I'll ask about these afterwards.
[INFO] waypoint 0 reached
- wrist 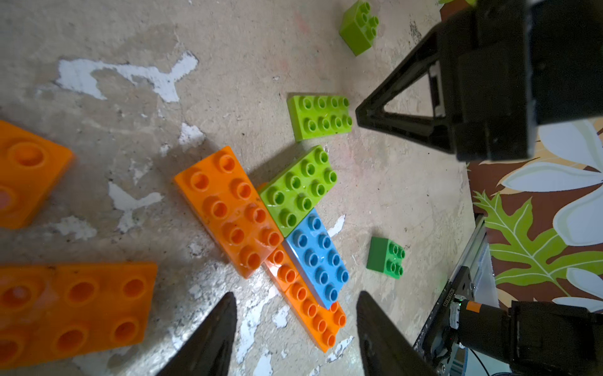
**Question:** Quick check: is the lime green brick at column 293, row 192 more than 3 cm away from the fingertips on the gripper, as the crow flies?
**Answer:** Yes

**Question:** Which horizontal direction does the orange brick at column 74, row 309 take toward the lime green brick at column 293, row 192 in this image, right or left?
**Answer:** Right

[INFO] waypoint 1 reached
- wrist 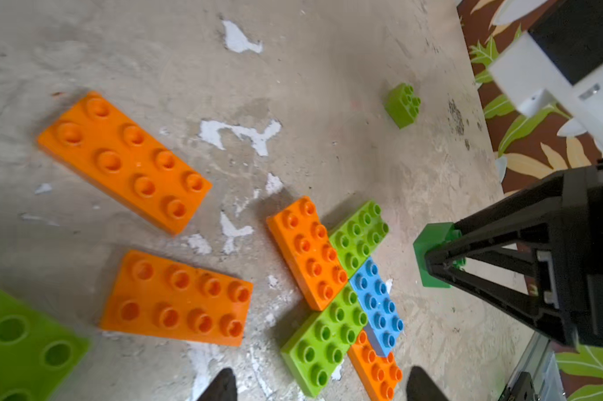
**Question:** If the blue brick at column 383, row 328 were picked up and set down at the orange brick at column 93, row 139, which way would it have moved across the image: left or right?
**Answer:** Left

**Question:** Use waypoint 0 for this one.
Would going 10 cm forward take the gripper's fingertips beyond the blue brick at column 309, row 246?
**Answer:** Yes

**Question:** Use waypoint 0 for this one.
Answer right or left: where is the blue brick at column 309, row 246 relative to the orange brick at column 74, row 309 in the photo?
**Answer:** Right

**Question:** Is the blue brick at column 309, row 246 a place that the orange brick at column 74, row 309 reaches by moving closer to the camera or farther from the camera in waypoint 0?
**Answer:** Farther

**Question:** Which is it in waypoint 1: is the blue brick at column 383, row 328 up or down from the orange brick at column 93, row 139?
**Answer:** Down

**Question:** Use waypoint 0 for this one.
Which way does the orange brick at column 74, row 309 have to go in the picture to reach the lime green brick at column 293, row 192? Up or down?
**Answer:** Up

